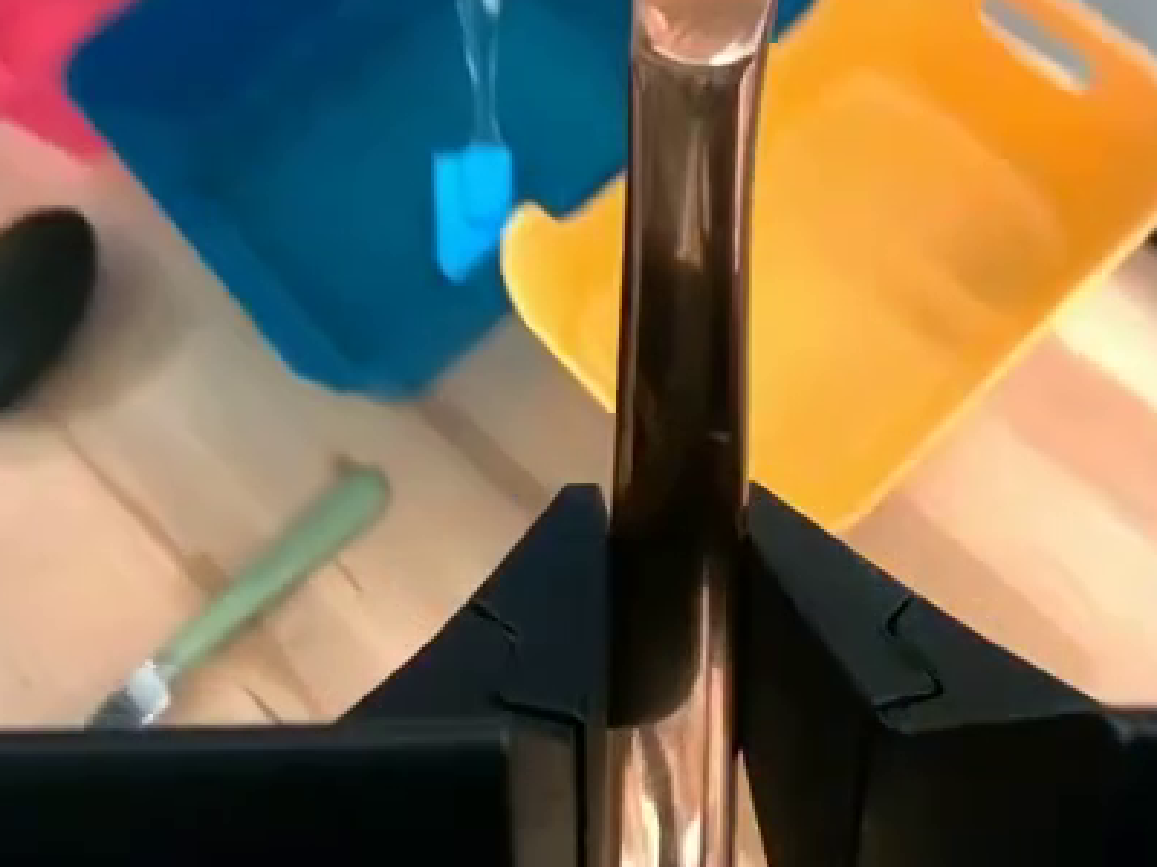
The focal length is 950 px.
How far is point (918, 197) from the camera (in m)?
0.373
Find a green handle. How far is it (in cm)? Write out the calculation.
Position in the image: (351, 504)
Edges: (172, 674), (382, 475)
Size in the image = sqrt((382 - 172)^2 + (674 - 475)^2) = 289 px
Actual size: about 10.5 cm
Depth = focal length * actual size / size in the image = 950 * 10.5 / 289 = 34.5 cm
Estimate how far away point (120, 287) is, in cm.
40.5
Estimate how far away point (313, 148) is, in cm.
41.3
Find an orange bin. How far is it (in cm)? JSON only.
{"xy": [976, 122], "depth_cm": 36.7}
